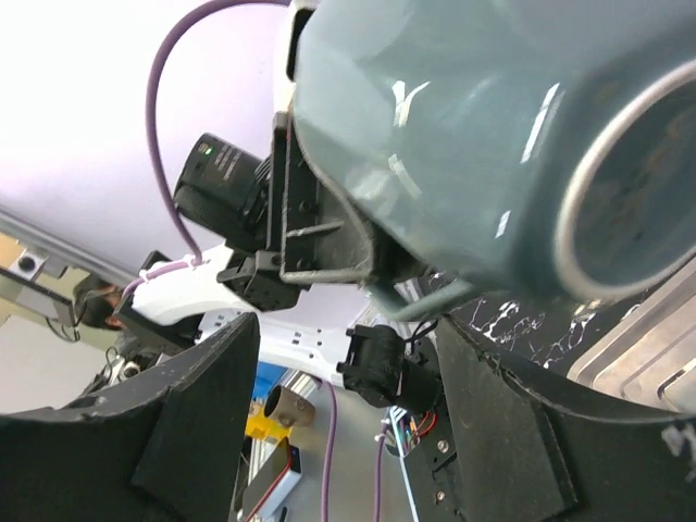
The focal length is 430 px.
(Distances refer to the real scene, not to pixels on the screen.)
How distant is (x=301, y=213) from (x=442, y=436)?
16.35 inches

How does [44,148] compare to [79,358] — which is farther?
[79,358]

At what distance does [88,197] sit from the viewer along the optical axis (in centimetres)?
70.3

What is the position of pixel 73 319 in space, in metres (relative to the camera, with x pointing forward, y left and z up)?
(0.747, 0.494, -0.095)

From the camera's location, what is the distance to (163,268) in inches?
18.95

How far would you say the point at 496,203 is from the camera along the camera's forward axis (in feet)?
0.240

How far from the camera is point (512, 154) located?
6.9cm

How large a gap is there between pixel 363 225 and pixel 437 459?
0.452 metres

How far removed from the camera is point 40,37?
58.4 centimetres

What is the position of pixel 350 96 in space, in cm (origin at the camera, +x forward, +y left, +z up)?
(10.0, 0.0, 4.0)

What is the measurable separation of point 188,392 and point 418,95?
2.90 inches

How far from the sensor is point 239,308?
1.398 ft

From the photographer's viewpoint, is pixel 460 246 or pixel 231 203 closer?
pixel 460 246

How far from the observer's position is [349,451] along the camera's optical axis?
68.2cm

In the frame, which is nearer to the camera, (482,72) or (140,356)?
(482,72)

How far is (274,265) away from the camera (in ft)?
0.748

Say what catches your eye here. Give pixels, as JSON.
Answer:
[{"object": "handle", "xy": [419, 297]}]

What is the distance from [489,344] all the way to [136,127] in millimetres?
702
